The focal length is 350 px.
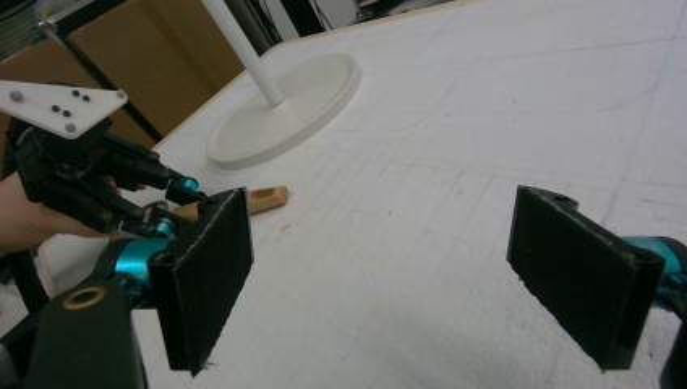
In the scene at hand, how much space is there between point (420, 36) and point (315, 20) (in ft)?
4.15

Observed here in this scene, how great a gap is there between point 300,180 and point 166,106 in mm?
1857

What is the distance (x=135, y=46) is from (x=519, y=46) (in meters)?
1.93

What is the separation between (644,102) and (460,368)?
6.95 inches

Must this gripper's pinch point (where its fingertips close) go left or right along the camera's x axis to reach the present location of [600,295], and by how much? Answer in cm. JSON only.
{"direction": "right", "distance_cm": 4.1}

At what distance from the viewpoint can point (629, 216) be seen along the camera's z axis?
154 mm

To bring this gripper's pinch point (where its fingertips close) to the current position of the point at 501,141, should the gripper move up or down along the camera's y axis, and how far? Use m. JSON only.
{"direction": "up", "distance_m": 0.040}

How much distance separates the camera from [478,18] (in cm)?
36.5

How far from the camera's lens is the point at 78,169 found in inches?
10.91

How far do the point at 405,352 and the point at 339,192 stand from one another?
0.433 feet

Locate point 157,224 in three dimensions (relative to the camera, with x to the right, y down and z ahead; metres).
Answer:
(-0.156, 0.026, 0.295)

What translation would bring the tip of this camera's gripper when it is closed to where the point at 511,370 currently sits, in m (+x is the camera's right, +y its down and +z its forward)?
(0.056, 0.061, 0.022)

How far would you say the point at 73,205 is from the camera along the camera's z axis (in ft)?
0.88

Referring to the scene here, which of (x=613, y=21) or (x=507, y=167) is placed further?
(x=613, y=21)

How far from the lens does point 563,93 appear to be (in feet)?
0.75

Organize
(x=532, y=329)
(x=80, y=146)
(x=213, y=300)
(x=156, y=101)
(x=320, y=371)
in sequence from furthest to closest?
(x=156, y=101) → (x=80, y=146) → (x=320, y=371) → (x=532, y=329) → (x=213, y=300)

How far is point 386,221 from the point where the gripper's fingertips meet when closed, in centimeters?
10.9

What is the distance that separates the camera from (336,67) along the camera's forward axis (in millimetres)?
420

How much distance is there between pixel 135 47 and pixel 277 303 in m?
1.95

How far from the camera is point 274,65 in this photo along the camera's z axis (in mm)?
600

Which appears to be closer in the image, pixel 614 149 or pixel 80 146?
pixel 614 149

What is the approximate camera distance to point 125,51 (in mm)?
1691

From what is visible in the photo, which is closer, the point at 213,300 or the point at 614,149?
the point at 213,300

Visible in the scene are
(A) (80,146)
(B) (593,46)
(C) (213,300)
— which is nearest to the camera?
(C) (213,300)

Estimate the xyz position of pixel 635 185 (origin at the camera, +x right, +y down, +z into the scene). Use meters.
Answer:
(0.136, -0.004, 0.162)

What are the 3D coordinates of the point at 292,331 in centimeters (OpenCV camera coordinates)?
(-2.8, 7.6, 19.4)

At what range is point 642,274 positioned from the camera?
0.06m
